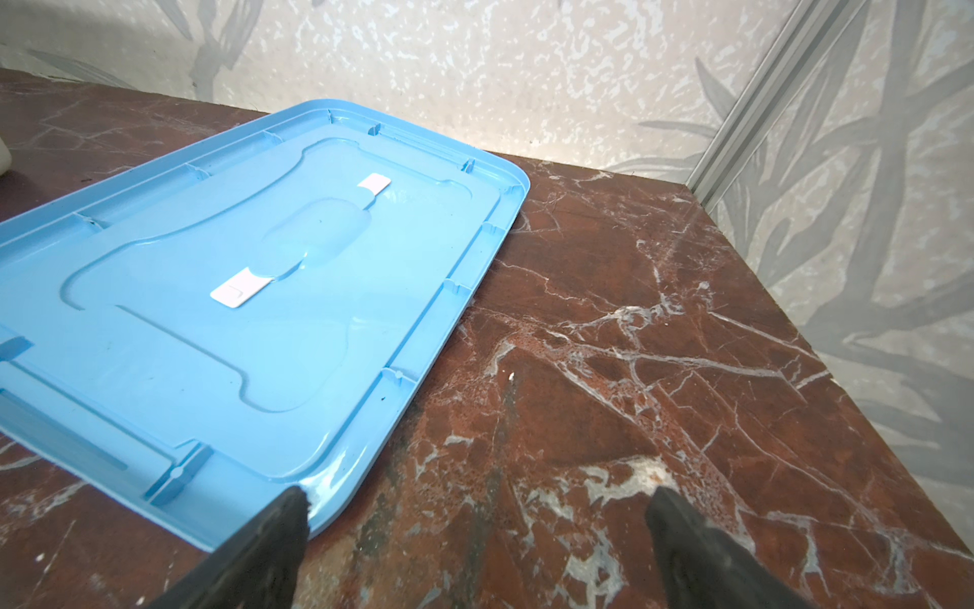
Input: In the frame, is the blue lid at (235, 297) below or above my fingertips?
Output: above
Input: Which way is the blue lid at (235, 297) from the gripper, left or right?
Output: left
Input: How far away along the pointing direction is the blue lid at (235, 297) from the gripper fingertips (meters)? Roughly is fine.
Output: ~0.12 meters
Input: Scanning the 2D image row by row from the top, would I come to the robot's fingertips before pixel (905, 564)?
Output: yes
